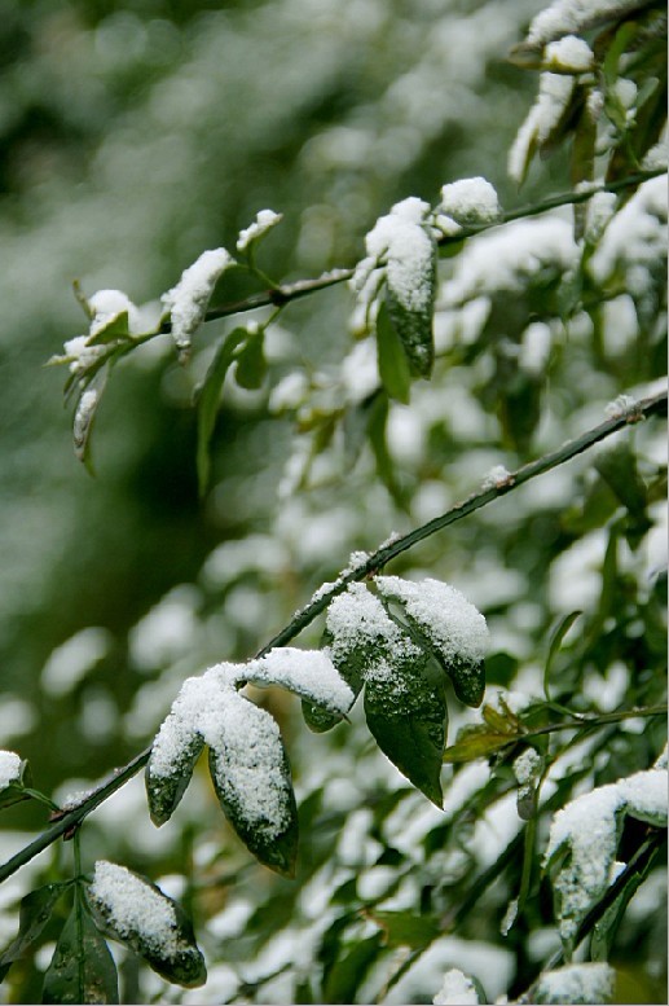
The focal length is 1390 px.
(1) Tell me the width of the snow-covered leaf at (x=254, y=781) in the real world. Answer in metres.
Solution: 0.01 metres.
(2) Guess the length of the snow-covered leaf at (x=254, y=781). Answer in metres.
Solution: 0.03 metres.
